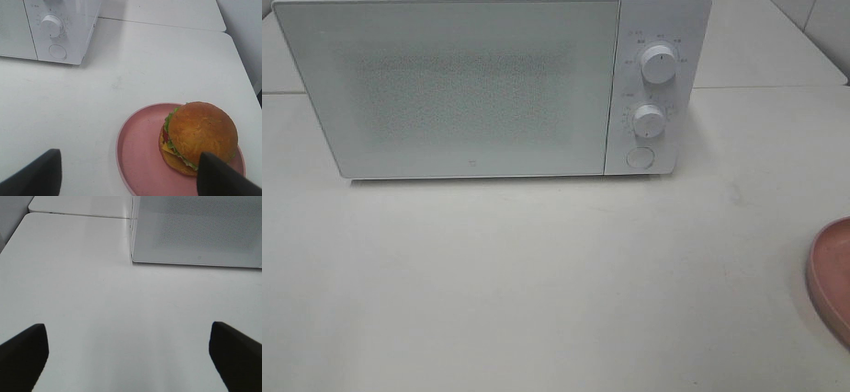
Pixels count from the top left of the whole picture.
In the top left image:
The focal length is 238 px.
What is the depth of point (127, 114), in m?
0.45
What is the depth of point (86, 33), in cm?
52.7
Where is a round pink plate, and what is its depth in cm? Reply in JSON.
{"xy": [139, 164], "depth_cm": 37.4}
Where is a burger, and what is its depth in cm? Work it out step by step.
Pixel: (199, 135)
Edges: (161, 152), (233, 122)
Apparent size = sqrt((233 - 161)^2 + (152 - 122)^2) = 78 px
Actual size: about 11.3 cm
Depth = focal length * actual size / apparent size = 238 * 11.3 / 78 = 34.5 cm
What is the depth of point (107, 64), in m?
0.55
